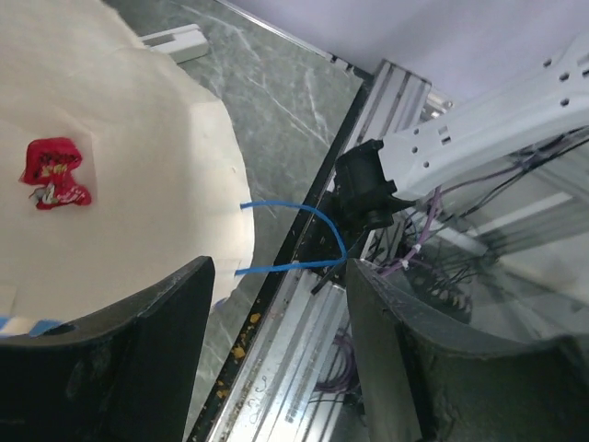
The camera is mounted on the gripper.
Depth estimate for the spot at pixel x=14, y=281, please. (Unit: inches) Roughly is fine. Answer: Estimated at 16 in.
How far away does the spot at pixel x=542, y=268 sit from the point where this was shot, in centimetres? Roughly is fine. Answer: 84 cm, roughly.
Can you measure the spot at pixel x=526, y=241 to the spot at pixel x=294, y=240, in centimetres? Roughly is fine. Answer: roughly 71 cm
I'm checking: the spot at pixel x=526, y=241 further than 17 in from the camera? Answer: Yep.
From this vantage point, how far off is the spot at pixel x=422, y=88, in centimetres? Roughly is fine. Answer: The spot at pixel x=422, y=88 sits about 61 cm away.
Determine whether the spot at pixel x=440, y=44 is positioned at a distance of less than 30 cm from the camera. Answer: Nope.
